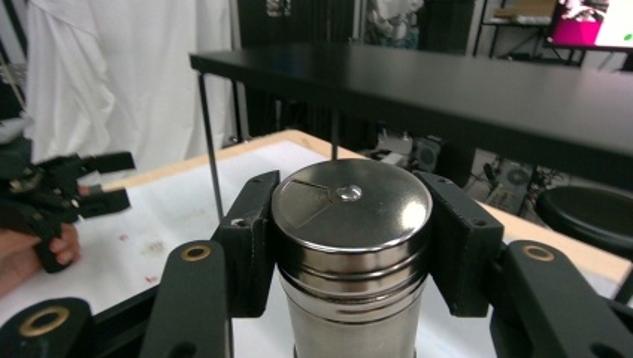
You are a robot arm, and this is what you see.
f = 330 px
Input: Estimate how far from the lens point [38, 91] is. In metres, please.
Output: Around 1.327 metres
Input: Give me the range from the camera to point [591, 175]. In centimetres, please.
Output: Around 12.4 centimetres
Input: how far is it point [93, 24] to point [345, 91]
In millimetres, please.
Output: Around 1666 millimetres
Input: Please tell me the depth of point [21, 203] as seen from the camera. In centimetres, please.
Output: Around 29.5 centimetres
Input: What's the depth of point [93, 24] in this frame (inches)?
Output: Around 54.9 inches
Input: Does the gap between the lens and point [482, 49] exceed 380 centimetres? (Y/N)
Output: N
